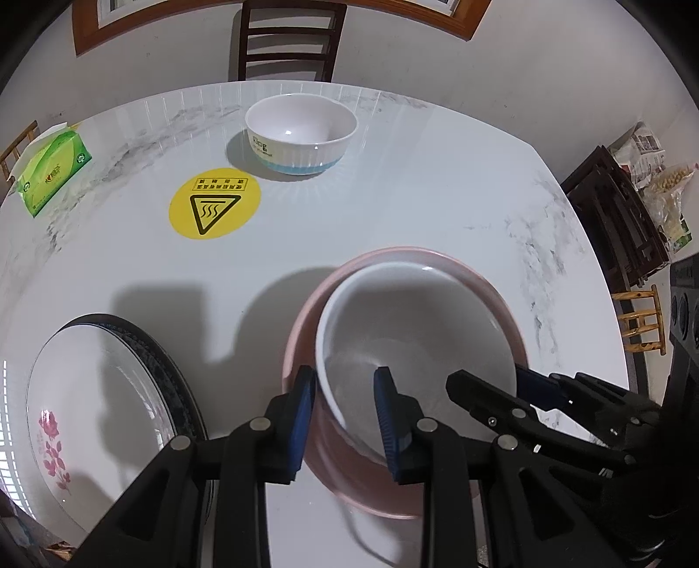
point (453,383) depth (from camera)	13.0cm
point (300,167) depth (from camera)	23.2cm
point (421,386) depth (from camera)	16.6cm
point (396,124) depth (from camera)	35.5cm
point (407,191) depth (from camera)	29.2cm
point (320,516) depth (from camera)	15.4cm
